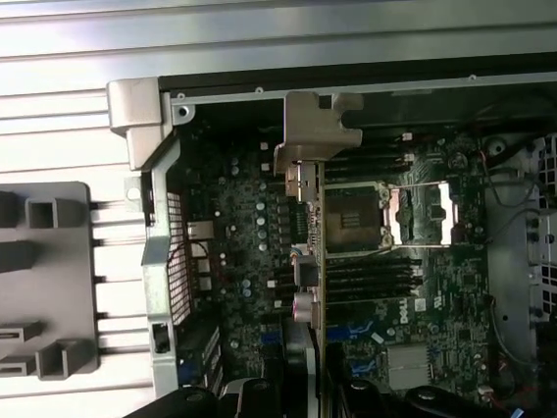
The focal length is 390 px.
Q: Estimate how far from the lens the motherboard is. Tell me briefly.
A: 40.0 centimetres or so.
Q: What's the grasp width for the silver bracket at x=138, y=110? Tell me briefly.
A: Best guess: 4.1 centimetres.
Q: Please compute the straight-line distance between the motherboard at x=406, y=287 and the silver bracket at x=138, y=110. Tell me briefly.
A: ~29.7 centimetres
